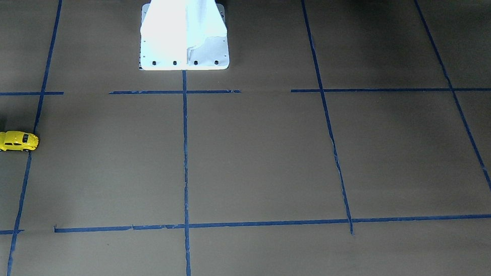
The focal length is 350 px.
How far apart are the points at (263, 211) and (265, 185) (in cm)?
7.1
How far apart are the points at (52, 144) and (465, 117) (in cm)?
115.9
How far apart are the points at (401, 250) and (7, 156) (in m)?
1.003
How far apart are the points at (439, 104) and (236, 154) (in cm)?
62.9
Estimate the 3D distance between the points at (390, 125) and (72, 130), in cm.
87.3
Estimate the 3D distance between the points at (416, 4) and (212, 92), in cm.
80.5
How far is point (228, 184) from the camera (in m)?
0.886
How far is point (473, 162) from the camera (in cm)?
94.2
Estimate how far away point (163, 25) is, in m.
1.021
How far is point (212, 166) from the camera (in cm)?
90.1
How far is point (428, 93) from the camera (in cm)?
103.3
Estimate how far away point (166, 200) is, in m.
0.859
